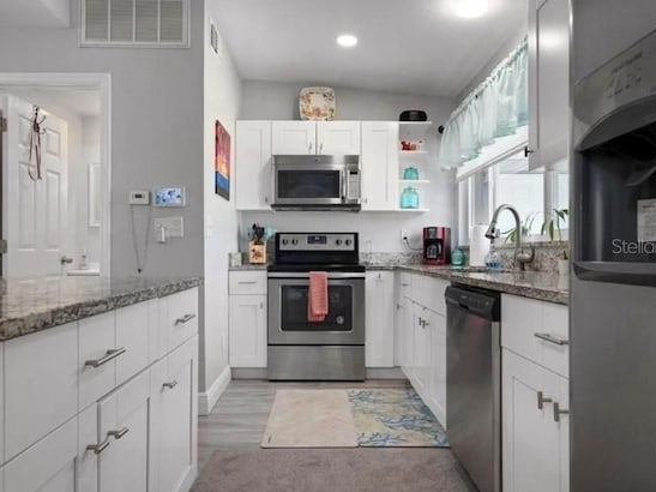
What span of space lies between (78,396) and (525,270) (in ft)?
8.09

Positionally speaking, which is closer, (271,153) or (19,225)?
(19,225)

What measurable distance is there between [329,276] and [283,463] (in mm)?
1675

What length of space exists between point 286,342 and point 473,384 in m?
2.01

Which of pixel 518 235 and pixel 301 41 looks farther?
pixel 301 41

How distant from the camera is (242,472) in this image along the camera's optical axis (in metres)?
2.13

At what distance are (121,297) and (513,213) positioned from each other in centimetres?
236

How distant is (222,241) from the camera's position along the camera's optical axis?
11.4ft

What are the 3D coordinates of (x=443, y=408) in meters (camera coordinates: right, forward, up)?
(0.61, 2.47, -0.87)

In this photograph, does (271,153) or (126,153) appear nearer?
(126,153)

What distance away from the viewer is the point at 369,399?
3.23 m

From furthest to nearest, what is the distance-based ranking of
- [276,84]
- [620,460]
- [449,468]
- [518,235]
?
[276,84] > [518,235] > [449,468] > [620,460]

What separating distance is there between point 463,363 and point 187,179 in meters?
1.98

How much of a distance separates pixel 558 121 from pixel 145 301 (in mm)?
1683

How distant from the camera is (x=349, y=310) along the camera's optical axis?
3.69m

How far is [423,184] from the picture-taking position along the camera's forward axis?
443 cm

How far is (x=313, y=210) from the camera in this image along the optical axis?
4.26 meters

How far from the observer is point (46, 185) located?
11.1 ft

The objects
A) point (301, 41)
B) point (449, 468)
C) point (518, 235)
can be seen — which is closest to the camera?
point (449, 468)

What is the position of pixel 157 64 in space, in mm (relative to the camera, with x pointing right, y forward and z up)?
(-1094, 2908, 1166)

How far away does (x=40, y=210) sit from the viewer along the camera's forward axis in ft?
10.8

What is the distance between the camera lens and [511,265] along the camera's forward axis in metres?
3.03

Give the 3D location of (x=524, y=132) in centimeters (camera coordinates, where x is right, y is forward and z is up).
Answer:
(123, 289, 71)
